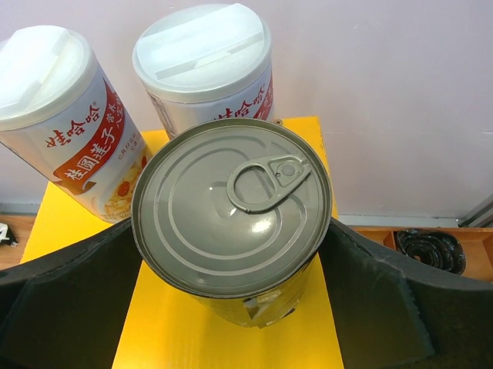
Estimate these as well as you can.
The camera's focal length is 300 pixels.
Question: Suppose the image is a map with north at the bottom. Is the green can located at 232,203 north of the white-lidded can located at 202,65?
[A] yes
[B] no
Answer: A

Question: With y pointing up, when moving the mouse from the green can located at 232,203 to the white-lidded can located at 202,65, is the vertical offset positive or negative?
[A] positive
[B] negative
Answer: A

